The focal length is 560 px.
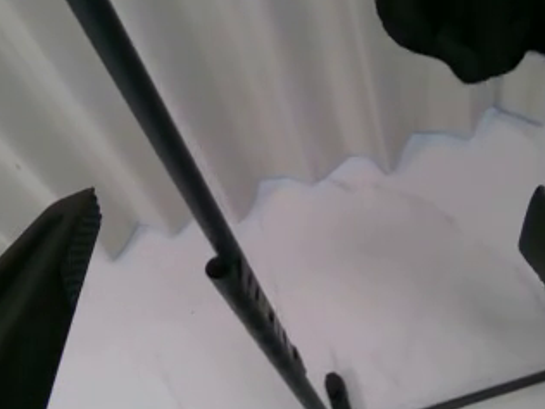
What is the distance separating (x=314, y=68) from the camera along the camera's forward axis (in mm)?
1244

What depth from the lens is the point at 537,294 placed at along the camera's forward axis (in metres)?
1.125

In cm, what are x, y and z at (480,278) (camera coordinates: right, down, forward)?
(43.8, 15.7, 118.1)

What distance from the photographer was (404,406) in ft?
3.448

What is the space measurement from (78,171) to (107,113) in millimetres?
189

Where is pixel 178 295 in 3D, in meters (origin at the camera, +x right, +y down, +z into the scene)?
(-0.224, 0.221, 1.341)

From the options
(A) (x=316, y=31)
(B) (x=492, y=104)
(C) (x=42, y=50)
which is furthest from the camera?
(B) (x=492, y=104)

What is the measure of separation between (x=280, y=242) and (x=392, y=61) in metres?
0.493

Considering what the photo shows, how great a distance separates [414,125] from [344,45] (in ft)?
1.106

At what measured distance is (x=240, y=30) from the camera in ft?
3.677

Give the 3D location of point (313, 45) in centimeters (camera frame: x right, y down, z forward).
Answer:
(8.7, -33.5, 120.4)

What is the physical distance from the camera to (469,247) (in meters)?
1.234

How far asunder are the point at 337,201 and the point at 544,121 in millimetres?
532

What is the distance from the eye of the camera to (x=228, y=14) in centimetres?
108.7

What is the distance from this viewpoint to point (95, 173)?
50.78 inches

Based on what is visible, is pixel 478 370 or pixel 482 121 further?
pixel 482 121

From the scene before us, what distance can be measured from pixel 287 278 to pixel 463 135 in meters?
0.569

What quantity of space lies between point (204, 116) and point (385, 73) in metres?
0.417

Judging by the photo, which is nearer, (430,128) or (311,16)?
(311,16)

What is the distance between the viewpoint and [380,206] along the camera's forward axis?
136.6cm

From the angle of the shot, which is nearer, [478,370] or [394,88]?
[478,370]

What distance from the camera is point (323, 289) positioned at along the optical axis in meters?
1.261

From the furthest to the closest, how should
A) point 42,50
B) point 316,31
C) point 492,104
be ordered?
point 492,104, point 316,31, point 42,50
